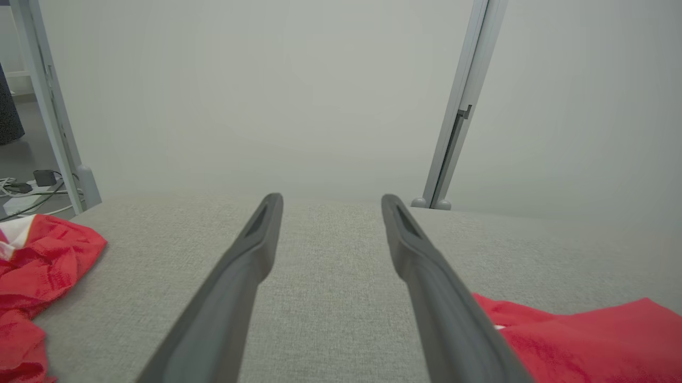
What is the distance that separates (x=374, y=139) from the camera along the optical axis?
66.5 centimetres

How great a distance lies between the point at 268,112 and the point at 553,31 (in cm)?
66.8

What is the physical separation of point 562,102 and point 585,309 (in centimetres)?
56.3

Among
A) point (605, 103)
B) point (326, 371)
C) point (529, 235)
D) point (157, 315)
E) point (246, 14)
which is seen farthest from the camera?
point (605, 103)

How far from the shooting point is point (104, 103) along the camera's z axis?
2.102 feet

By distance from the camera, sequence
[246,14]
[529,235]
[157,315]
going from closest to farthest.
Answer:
[157,315] → [529,235] → [246,14]

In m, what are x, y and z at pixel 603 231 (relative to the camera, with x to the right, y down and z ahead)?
(0.451, 0.080, 0.428)

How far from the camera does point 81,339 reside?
188 millimetres

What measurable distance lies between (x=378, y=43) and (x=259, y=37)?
26.5cm

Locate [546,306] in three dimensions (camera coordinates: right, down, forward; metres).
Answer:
(0.205, 0.121, 0.252)

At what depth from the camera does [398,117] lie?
0.640 m

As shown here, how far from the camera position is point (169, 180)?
731 millimetres

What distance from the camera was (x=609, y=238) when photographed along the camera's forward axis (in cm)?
40.2

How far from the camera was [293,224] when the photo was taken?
13.88 inches

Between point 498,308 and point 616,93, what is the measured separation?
718mm

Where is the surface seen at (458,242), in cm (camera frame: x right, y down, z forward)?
(15.6, 7.7, 34.3)

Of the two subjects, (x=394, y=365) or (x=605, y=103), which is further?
(x=605, y=103)

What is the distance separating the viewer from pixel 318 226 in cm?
35.2

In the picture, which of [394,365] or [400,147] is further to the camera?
[400,147]

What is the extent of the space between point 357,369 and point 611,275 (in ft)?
1.135

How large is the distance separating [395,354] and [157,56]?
74.7 centimetres

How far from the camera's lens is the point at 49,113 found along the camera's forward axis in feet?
2.402

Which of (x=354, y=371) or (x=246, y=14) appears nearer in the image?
(x=354, y=371)
